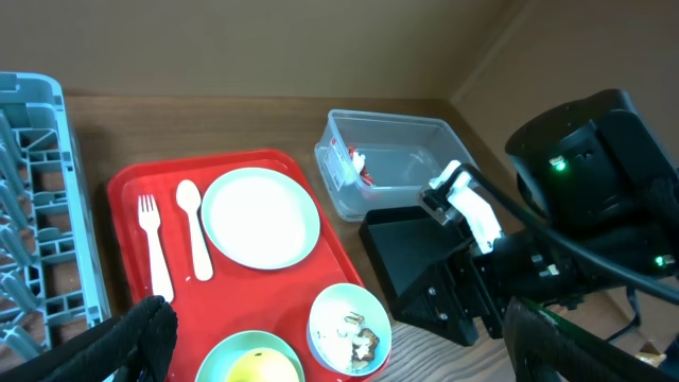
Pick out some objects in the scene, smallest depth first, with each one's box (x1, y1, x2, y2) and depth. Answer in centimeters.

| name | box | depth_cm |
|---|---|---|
| light green bowl | [195, 331, 304, 382] | 37.6 |
| light blue dish rack | [0, 72, 111, 360] | 41.9 |
| red tray | [108, 150, 368, 382] | 46.0 |
| white plastic fork | [138, 195, 174, 302] | 47.1 |
| white plastic spoon | [176, 179, 213, 281] | 50.6 |
| white plate | [202, 168, 320, 270] | 54.4 |
| clear plastic container | [315, 109, 475, 222] | 80.2 |

